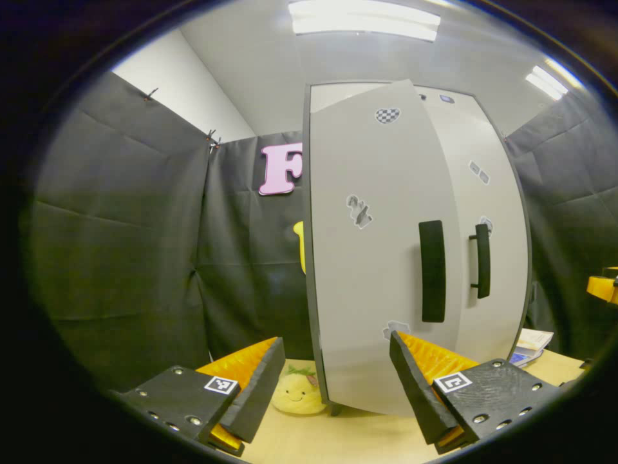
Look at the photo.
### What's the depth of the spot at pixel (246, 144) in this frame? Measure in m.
Somewhere near 1.169 m.

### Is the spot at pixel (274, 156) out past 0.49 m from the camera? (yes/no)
yes

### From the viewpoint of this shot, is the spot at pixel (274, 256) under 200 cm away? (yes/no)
yes

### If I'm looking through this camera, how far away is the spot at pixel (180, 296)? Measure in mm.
It's 798 mm away.

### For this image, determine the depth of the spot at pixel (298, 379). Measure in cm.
Roughly 54.8 cm.

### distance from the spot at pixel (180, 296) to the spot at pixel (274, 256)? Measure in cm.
They're about 53.6 cm apart.

